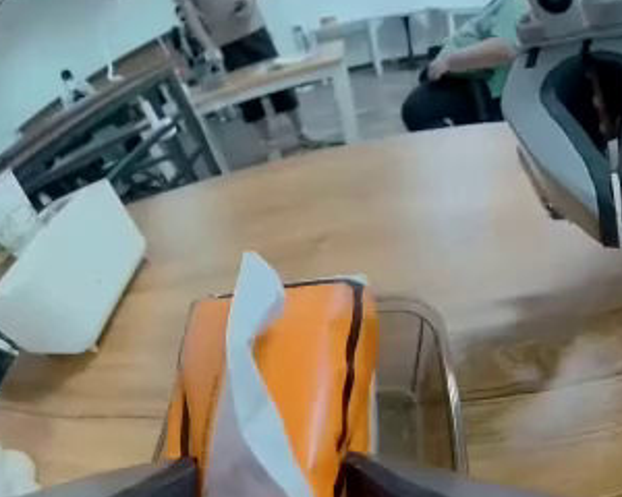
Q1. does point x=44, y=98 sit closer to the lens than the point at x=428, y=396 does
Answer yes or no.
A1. No

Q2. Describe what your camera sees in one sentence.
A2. A bright package with a white strip across it sits in a clear container on a wooden table, with a white object to the left, grey equipment to the right, and people and desks in the background.

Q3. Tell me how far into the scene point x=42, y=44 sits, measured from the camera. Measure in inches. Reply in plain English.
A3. I'd estimate 126.9 in.

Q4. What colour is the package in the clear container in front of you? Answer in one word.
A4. Orange

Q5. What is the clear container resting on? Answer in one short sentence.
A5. It is resting on a wooden table.

